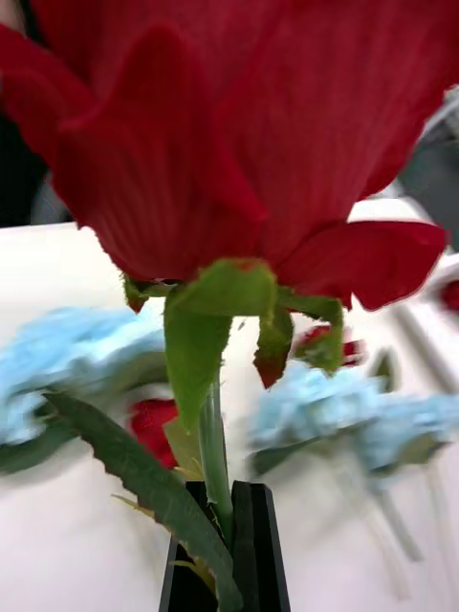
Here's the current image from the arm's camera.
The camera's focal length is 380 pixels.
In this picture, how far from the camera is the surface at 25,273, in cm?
Close to 39 cm.
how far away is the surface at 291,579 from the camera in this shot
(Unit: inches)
That's 15 in.
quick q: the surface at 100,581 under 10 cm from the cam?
No
